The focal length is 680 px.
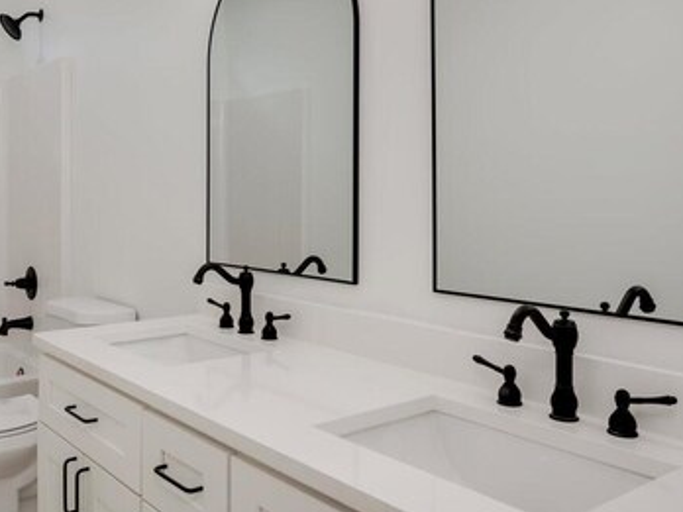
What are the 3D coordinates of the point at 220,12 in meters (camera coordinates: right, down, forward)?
(-0.37, -0.75, 2.03)

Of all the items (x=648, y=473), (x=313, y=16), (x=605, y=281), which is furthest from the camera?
(x=313, y=16)

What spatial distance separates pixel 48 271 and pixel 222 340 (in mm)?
1503

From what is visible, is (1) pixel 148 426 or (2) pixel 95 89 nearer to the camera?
(1) pixel 148 426

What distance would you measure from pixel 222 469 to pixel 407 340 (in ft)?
1.75

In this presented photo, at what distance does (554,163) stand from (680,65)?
0.26m

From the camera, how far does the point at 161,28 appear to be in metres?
2.27

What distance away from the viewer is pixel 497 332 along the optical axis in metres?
1.41

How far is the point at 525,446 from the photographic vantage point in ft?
3.99

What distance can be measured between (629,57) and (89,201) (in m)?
2.13

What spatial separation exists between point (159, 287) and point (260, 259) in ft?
1.81

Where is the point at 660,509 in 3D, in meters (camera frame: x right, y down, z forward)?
(0.37, 0.30, 0.92)

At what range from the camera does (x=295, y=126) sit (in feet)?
5.99

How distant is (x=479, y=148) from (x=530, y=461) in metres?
0.60

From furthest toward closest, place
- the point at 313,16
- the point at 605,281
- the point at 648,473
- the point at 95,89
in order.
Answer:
1. the point at 95,89
2. the point at 313,16
3. the point at 605,281
4. the point at 648,473

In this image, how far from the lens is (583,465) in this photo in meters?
1.15

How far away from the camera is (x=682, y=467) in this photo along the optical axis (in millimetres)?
1062

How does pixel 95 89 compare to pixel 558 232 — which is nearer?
pixel 558 232

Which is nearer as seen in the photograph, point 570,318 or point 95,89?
point 570,318

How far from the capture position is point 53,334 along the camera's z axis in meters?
1.75

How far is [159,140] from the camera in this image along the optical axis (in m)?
2.30

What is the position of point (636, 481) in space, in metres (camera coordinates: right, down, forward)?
(0.42, 0.32, 1.09)

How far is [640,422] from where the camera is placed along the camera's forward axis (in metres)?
1.20
